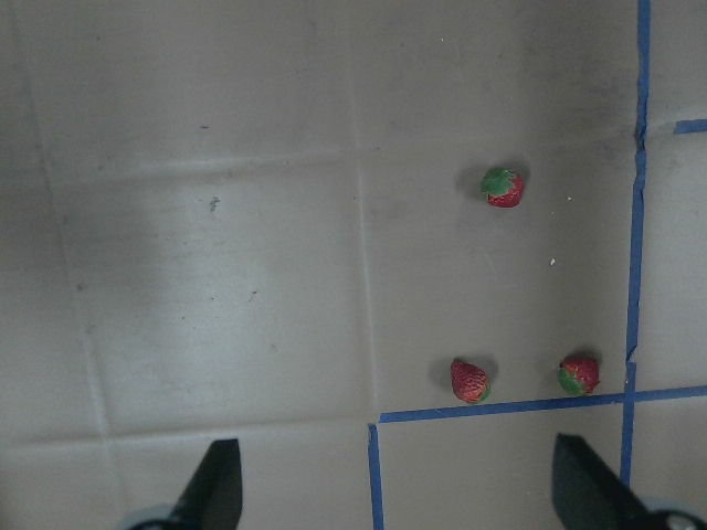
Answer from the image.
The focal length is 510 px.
Q: need distance pixel (639,326) to pixel (572,197)
[inches] No need to be exact. Answer in JSON.
A: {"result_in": 5}
Q: Estimate depth: pixel (650,369). [inches] No need to be exact. Answer in JSON.
A: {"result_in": 18}
Q: Where along the depth axis is pixel (669,251), counting from the camera? [inches] No need to be exact. Answer in JSON.
A: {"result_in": 17}
Q: Please determine how far apart pixel (669,251) and pixel (478,102) are. [inches] No need to be exact. Answer in JSON.
A: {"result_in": 8}
Q: Looking at this photo, what's the depth of pixel (141,277)? [inches] No need to be exact. Answer in JSON.
A: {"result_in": 17}
Q: Compute the depth of pixel (572,197) in camera coordinates. [inches] No need to be exact. Answer in JSON.
A: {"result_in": 17}
